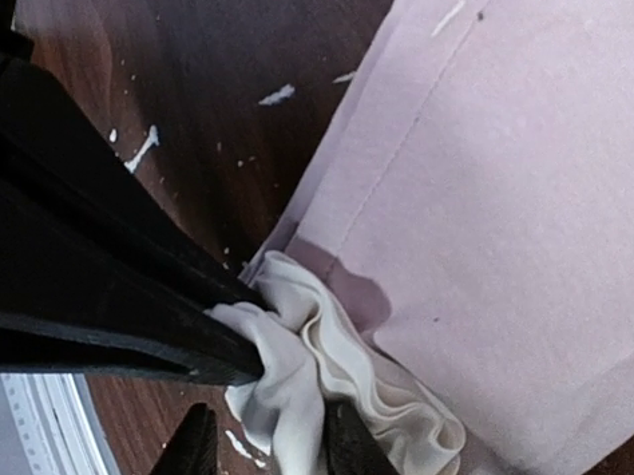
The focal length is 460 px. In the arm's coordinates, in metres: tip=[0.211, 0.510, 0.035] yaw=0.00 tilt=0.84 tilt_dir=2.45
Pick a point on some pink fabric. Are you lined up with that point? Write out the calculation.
Pink fabric: pixel (487, 206)
Going straight down, the gripper lands at: (270, 424)
Error right in the picture: about 0.042 m
Error up in the picture: about 0.048 m
Picture right, in the arm's axes = (cos(yaw), sin(yaw)) = (cos(0.00), sin(0.00)) = (1.000, 0.000)
Picture up, in the arm's axes = (-sin(yaw), cos(yaw)) = (0.000, 1.000)
Move = error right * picture right + error up * picture up = 0.042 * (1.000, 0.000) + 0.048 * (0.000, 1.000) = (0.042, 0.048) m
New position = tip + move = (0.211, 0.510) + (0.042, 0.048) = (0.253, 0.558) m
Distance to move = sqrt(0.042^2 + 0.048^2) = 0.064 m
Lined up (within 0.02 m)? 0.064 >= 0.02, so no
